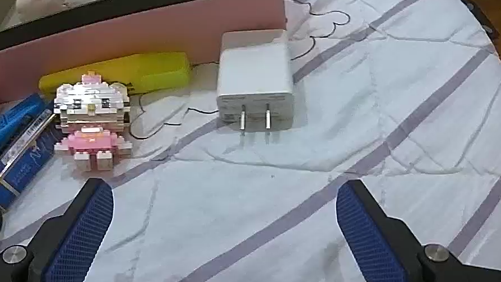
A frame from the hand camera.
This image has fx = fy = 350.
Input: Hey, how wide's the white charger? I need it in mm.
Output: ~38 mm
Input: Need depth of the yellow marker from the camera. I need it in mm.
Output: ~200 mm
